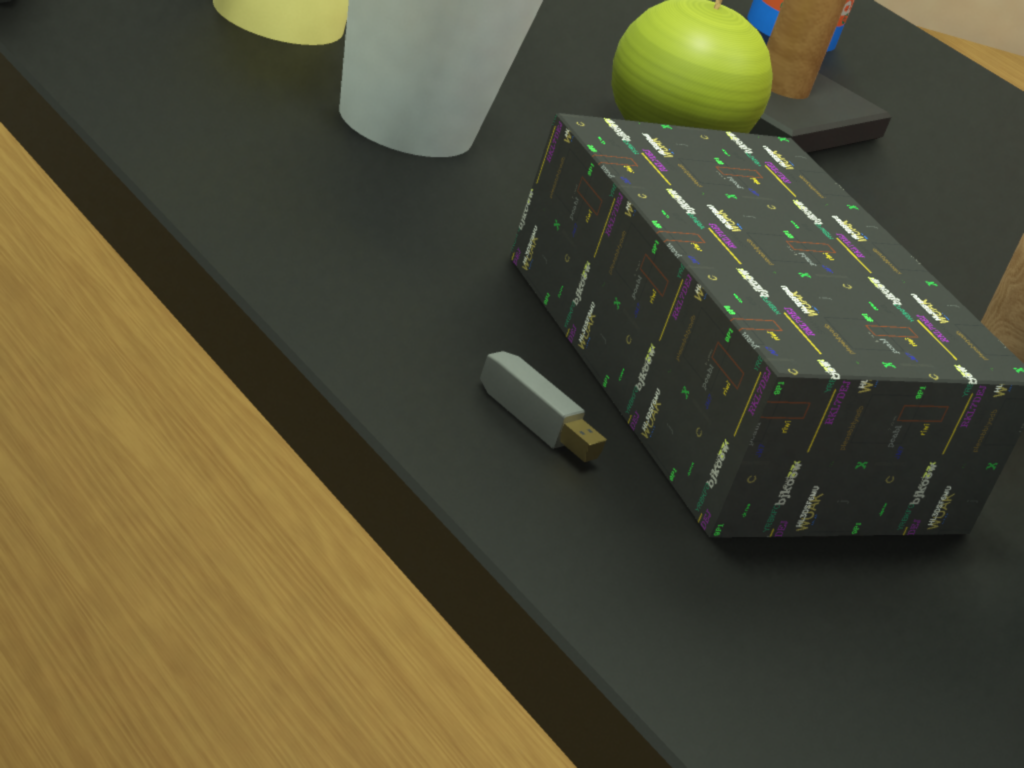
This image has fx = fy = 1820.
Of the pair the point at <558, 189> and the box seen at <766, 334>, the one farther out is the point at <558, 189>.
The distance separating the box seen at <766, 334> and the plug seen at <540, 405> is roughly 8 cm.
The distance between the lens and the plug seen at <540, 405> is 58 cm.
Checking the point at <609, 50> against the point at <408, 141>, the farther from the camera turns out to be the point at <609, 50>.
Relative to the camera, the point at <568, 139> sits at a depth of 64 cm.
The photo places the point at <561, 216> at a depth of 65 cm.
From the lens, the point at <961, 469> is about 58 cm away.
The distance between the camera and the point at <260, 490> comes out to 183 cm.
